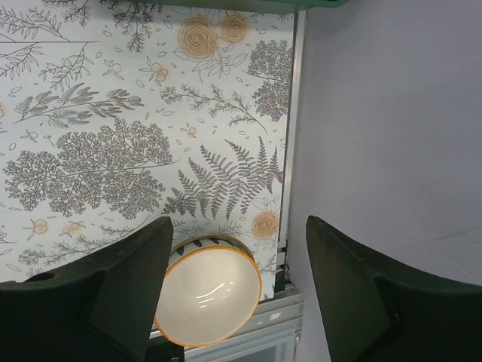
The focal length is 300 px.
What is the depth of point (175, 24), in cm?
28.6
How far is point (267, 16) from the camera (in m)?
0.32
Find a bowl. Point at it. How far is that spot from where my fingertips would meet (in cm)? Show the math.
Where the fingertips would meet: pixel (238, 222), depth: about 14.9 cm
Bowl: pixel (212, 286), depth: about 33.4 cm
Ahead = object depth - fingertip depth = 33.4 - 14.9 = 18.5 cm
Right of the fingertips: about -3.2 cm
Down from the fingertips: about 9.6 cm
Total distance = sqrt(ahead^2 + right^2 + down^2) = sqrt(18.5^2 + (-3.2)^2 + 9.6^2) = 21.1 cm
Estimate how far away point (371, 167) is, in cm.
30.0
